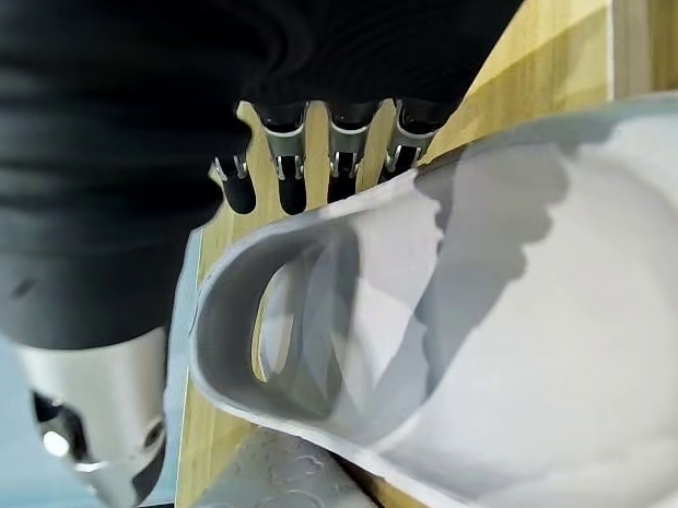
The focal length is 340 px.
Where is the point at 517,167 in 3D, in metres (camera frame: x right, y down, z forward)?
(0.048, -0.023, 0.096)

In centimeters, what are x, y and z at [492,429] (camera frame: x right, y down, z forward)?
(4.6, 5.3, 10.5)

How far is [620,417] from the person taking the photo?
0.282 feet

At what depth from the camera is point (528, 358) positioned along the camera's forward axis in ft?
0.334

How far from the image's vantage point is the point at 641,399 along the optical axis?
0.084 m

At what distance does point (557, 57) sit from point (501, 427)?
0.130 m

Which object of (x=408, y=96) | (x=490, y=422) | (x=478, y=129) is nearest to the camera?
(x=408, y=96)

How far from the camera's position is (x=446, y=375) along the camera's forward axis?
4.65 inches

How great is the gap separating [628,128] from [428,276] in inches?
2.48

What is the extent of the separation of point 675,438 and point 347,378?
0.096 metres

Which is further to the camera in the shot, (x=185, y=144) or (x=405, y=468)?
(x=405, y=468)

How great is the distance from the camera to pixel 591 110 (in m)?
0.083

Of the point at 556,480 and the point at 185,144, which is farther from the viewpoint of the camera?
the point at 556,480

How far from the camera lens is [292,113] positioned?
0.360ft

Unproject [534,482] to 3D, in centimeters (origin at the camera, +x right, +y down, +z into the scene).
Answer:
(5.2, 6.1, 9.3)

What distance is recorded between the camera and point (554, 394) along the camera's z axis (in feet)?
0.315

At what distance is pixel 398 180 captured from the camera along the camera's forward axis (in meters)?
0.114

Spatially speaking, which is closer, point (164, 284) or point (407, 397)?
point (164, 284)

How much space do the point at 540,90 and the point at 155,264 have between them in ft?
0.485

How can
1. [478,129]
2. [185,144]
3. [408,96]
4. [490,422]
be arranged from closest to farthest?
[185,144] < [408,96] < [490,422] < [478,129]

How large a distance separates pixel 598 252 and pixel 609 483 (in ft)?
0.183

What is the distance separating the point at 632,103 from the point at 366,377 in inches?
4.38

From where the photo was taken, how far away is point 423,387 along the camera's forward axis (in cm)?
12.2
